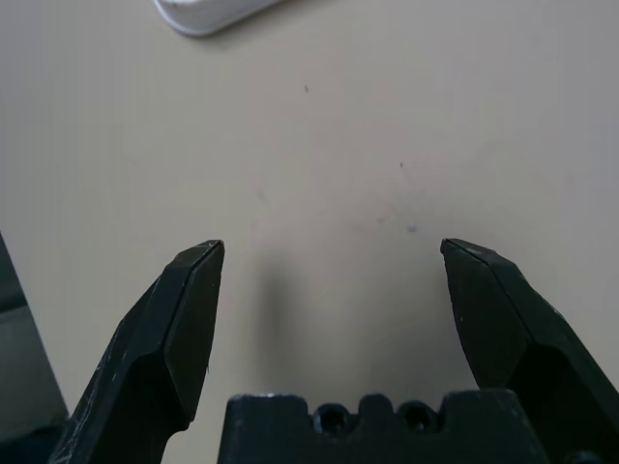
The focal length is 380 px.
Depth ordering question: the point at (596, 99) in front of the point at (487, 374) relative to the camera?
1) Yes 2) No
2)
Range to the point at (354, 298)?
1) 0.16 m 2) 0.09 m
1)
how about the point at (82, 133), is it farther than 0.1 m from the camera
1) No 2) Yes
2)
How far is the point at (613, 219) from me, looking through this camera?
1) 0.25 m 2) 0.39 m 3) 0.16 m
3)
From this vantage point, how far off is the point at (245, 263)?
1) 0.10 m 2) 0.16 m 3) 0.24 m
2)
How far back from the lens is the point at (115, 177)?
1) 0.16 m 2) 0.34 m
1)
